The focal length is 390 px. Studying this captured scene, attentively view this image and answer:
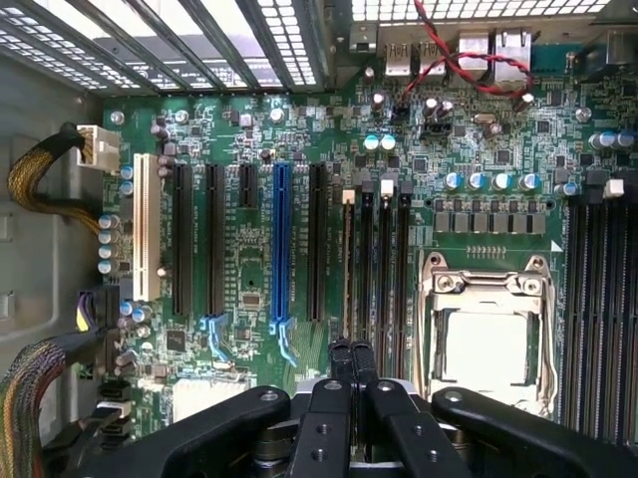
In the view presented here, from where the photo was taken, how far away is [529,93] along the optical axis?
8.54 inches

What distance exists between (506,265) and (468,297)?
2.9cm

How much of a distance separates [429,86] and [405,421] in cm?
19.1

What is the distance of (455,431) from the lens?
0.099 meters

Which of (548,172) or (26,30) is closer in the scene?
(26,30)

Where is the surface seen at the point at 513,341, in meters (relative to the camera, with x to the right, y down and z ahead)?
(0.108, 0.054, 0.215)

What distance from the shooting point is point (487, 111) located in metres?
0.220

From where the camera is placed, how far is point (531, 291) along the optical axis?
8.43 inches

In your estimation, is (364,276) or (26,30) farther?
(364,276)

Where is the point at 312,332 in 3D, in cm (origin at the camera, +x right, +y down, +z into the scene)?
(-0.4, 5.3, 23.4)

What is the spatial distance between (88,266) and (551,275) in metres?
0.273

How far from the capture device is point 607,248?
0.213 m

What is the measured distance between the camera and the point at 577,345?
0.708ft

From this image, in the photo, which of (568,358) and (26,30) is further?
(568,358)

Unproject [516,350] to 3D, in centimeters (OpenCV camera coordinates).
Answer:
(11.0, 5.9, 21.5)

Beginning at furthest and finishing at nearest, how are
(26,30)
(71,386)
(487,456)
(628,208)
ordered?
(71,386), (628,208), (26,30), (487,456)

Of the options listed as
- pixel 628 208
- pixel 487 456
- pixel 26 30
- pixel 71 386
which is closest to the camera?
pixel 487 456

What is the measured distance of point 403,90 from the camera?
22.3 cm

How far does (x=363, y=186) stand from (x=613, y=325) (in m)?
0.157

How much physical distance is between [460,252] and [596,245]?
7.2 centimetres

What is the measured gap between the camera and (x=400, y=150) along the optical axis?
225 millimetres

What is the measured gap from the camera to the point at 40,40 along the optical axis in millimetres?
169

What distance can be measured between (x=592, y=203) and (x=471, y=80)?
0.308 ft
